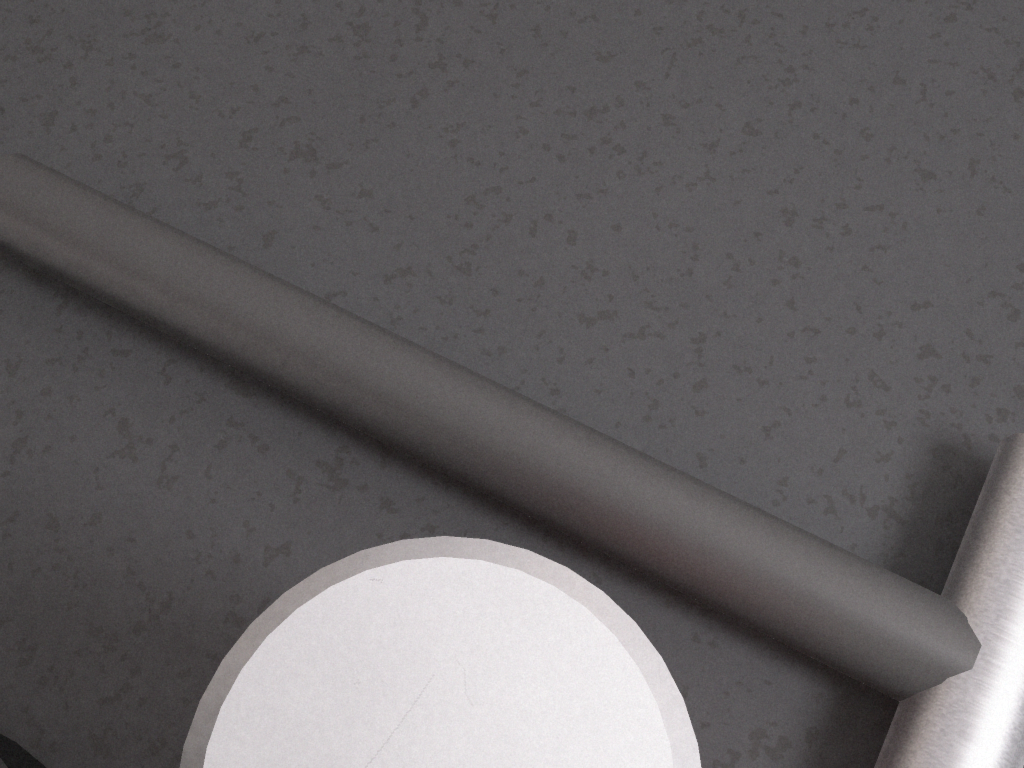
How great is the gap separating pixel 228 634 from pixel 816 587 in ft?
0.434

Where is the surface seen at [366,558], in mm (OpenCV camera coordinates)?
(-19, 23, 159)

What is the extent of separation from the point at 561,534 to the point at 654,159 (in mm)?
109

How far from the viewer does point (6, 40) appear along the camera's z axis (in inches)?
13.52

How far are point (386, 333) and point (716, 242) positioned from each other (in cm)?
9.4

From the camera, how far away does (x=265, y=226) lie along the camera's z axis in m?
0.318

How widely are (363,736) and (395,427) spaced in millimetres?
131

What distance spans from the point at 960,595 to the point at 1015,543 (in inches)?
0.64

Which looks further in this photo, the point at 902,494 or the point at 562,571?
the point at 902,494

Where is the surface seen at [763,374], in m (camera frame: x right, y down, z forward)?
(0.063, -0.002, 0.300)

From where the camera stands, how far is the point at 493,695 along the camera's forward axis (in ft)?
0.490

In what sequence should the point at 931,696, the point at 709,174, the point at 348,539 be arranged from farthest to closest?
the point at 709,174, the point at 348,539, the point at 931,696

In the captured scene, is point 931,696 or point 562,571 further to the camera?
point 931,696

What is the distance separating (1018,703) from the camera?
9.57 inches

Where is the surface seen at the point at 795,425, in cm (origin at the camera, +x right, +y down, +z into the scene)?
(7.0, 1.0, 29.5)

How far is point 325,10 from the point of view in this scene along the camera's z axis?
347mm

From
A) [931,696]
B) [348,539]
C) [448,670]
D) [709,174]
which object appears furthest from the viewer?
[709,174]

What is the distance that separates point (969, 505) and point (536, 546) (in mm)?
104

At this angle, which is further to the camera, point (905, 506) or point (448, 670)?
point (905, 506)

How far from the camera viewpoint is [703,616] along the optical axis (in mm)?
276

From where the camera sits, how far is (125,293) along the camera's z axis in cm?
28.8

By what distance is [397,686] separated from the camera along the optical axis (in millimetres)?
150

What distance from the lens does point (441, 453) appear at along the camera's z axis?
27.1 cm
